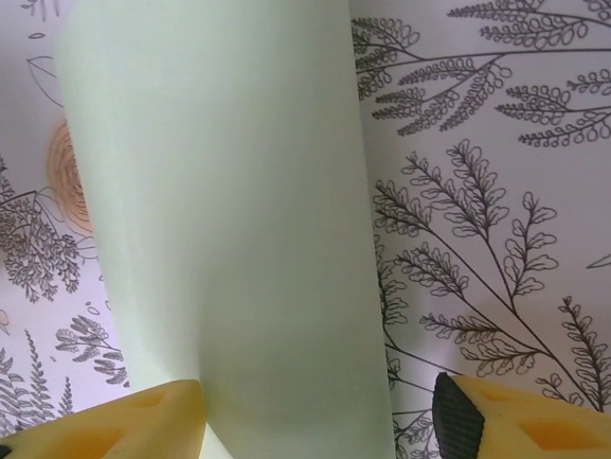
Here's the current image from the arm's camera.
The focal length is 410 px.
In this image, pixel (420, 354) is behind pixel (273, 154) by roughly 2.5 cm.
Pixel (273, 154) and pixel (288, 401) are 5.0 cm apart.
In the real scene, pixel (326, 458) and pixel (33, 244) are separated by 14.2 cm, point to point.
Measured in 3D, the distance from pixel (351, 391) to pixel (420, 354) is 2.5 cm.
